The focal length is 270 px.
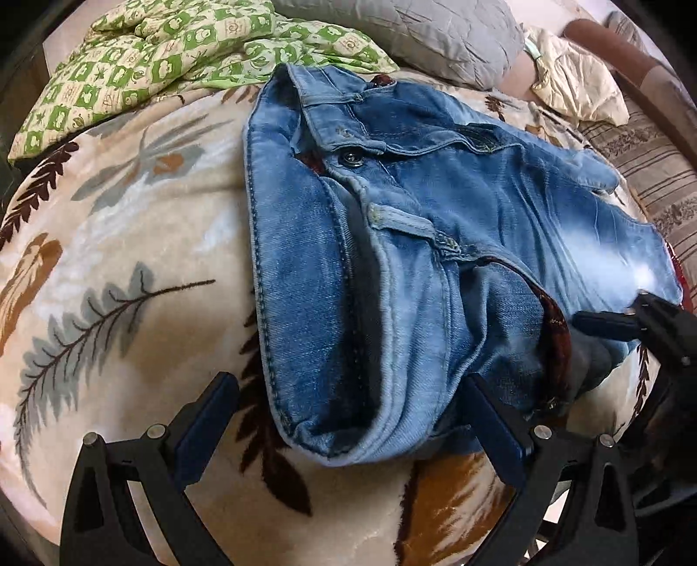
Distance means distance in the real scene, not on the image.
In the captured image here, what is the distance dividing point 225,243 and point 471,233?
5.38 inches

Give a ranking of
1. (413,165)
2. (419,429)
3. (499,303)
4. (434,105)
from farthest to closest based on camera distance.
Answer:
(434,105) > (413,165) > (499,303) > (419,429)

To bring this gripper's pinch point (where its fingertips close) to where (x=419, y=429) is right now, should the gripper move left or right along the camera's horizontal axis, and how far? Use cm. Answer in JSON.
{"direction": "right", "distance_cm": 2.7}

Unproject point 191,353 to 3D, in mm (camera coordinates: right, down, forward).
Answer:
(-72, 25, 108)

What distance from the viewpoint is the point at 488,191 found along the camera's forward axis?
156mm

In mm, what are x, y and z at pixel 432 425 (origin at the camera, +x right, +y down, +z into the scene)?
(34, 49, 93)

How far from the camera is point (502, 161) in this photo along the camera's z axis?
0.540 ft

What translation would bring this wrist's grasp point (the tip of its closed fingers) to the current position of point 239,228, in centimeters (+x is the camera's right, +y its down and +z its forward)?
(-6.2, -7.6, 1.4)

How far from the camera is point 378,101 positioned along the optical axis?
178 millimetres

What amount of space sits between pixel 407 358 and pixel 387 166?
0.129 metres

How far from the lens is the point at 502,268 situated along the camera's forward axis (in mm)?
114

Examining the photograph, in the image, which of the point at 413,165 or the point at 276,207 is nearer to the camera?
the point at 276,207

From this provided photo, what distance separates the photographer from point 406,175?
6.22 inches

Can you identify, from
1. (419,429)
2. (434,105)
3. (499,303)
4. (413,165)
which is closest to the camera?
(419,429)

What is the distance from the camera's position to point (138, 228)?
0.135 meters

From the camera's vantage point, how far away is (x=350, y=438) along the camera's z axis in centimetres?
8.6

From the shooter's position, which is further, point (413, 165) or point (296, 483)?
point (413, 165)

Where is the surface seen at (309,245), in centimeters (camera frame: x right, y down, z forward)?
(-1.6, -2.3, 11.3)

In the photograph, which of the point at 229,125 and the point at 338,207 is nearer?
the point at 338,207

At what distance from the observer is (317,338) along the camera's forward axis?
104mm

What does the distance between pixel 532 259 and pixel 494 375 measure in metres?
0.092

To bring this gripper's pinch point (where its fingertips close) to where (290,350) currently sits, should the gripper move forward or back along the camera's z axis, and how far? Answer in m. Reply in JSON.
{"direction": "back", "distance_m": 0.029}

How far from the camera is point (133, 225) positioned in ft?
0.446

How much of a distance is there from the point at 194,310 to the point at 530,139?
1.537 ft

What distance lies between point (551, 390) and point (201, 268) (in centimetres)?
19.6

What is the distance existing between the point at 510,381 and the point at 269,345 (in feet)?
0.360

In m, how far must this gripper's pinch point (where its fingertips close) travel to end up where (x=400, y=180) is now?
0.118
